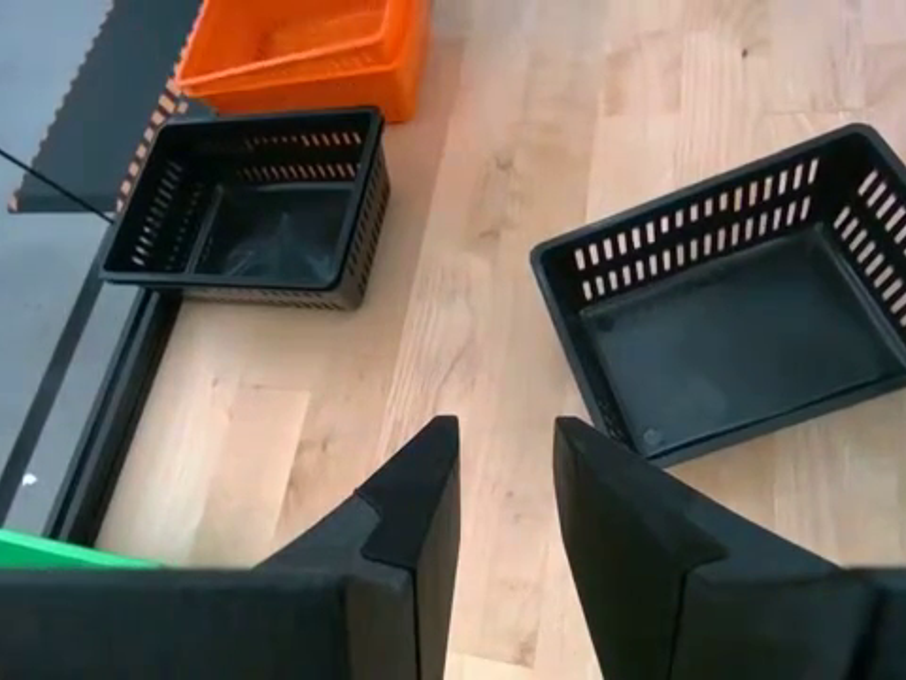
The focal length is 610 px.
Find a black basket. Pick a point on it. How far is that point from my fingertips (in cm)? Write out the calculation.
Where the fingertips would meet: pixel (507, 453), depth: about 11.0 cm
Black basket: pixel (250, 223), depth: about 40.6 cm
Forward = object depth - fingertip depth = 40.6 - 11.0 = 29.6 cm
Right of the fingertips: about -14.3 cm
Down from the fingertips: about -10.0 cm
Total distance = sqrt(forward^2 + right^2 + down^2) = sqrt(29.6^2 + (-14.3)^2 + (-10.0)^2) = 34.4 cm
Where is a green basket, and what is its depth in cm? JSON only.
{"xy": [6, 548], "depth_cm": 29.4}
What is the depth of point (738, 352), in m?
0.292
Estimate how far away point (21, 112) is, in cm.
203.4
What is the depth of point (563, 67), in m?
0.391
